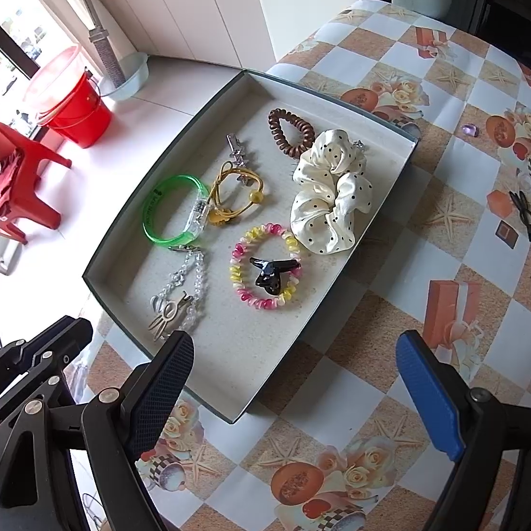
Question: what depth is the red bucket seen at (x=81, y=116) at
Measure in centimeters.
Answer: Measured from the camera, the red bucket seen at (x=81, y=116) is 99.5 cm away.

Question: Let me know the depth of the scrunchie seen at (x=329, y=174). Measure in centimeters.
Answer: The scrunchie seen at (x=329, y=174) lies at roughly 25.1 cm from the camera.

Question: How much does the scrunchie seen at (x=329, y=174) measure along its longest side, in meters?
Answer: The object referred to as the scrunchie seen at (x=329, y=174) is roughly 0.101 m long.

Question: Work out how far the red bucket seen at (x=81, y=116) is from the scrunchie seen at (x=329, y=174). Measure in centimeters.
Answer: From the red bucket seen at (x=81, y=116) to the scrunchie seen at (x=329, y=174) it is 138.7 cm.

